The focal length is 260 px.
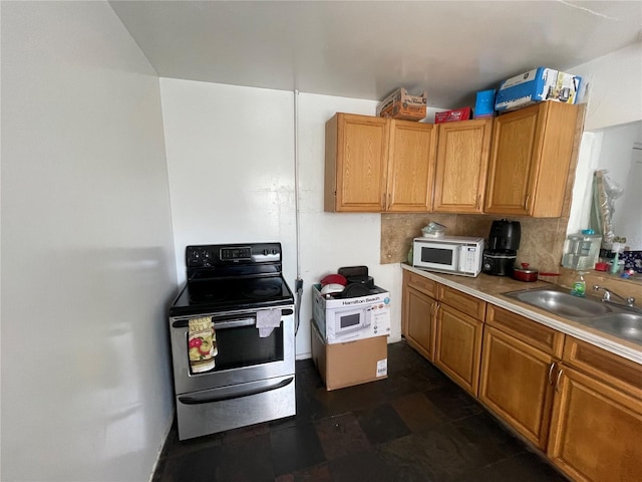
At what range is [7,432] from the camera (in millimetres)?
600

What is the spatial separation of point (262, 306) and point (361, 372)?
108 centimetres

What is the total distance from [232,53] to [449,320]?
245cm

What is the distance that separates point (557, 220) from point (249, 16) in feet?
7.85

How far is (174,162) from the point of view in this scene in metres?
1.98

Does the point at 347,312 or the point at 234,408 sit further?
the point at 347,312

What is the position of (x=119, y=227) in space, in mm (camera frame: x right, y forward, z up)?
(-914, 1188, 62)

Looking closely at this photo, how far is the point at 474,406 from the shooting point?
6.22 ft

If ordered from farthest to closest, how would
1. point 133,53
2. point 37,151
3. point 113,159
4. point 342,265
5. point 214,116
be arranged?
point 342,265
point 214,116
point 133,53
point 113,159
point 37,151

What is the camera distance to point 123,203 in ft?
4.07

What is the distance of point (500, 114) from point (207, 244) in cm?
255

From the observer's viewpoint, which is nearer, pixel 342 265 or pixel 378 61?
pixel 378 61

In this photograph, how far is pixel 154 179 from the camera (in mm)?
1696

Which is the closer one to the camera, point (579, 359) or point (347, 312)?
point (579, 359)

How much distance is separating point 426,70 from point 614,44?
40.8 inches

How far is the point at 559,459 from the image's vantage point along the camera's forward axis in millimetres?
1391

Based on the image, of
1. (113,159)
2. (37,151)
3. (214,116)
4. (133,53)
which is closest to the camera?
(37,151)

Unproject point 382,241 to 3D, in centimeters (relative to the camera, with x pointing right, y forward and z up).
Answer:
(61, 260, 0)

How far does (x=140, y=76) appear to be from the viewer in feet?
5.08

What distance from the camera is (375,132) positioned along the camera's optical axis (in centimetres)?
211

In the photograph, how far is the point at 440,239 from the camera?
92.5 inches

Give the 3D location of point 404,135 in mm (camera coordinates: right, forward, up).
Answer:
(699, 2180, 883)

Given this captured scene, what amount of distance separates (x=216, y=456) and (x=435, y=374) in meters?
1.76
